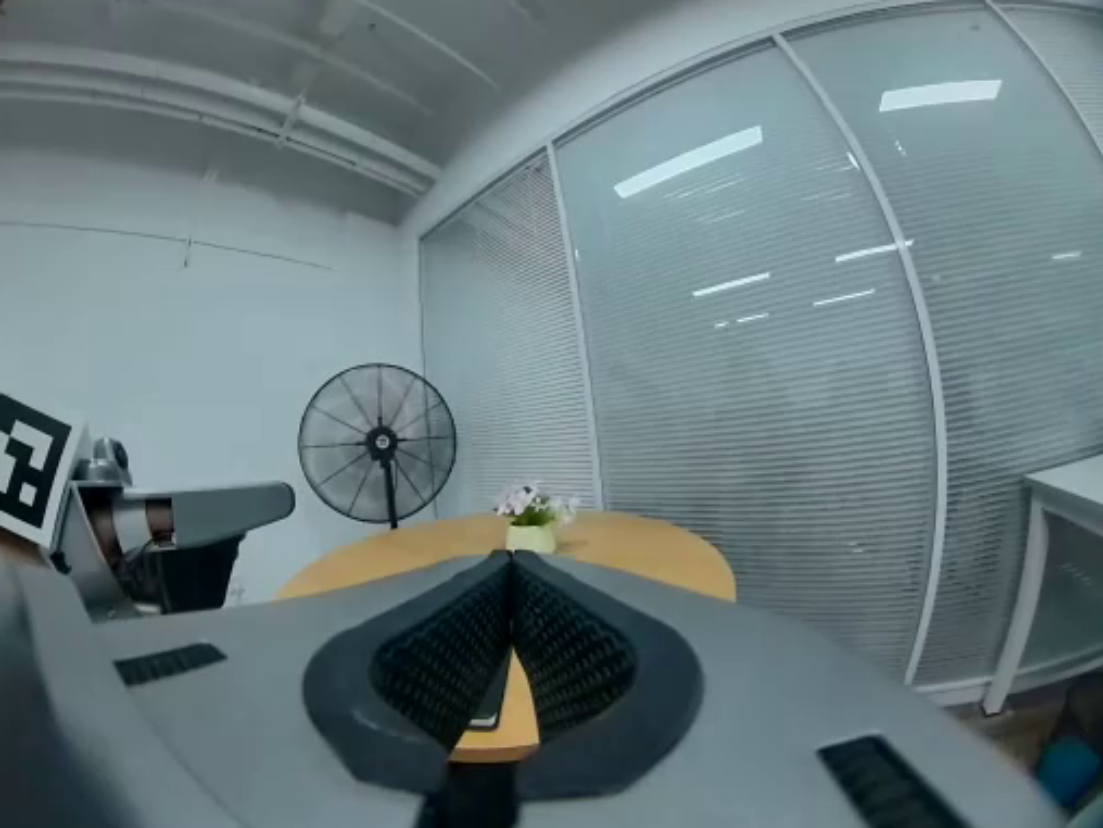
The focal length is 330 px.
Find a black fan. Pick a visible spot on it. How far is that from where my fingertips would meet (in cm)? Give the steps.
Where the fingertips would meet: at (491, 543), depth ≈ 10.7 cm
Black fan: at (378, 437), depth ≈ 155.4 cm
Ahead = object depth − fingertip depth = 155.4 − 10.7 = 144.7 cm
Right of the fingertips ≈ -65.2 cm
Down from the fingertips ≈ 18.7 cm
Distance = √(ahead² + right² + down²) = √(144.7² + (-65.2)² + 18.7²) = 159.8 cm
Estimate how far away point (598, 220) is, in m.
1.224
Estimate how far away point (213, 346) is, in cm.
132.1
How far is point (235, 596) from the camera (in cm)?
117.2
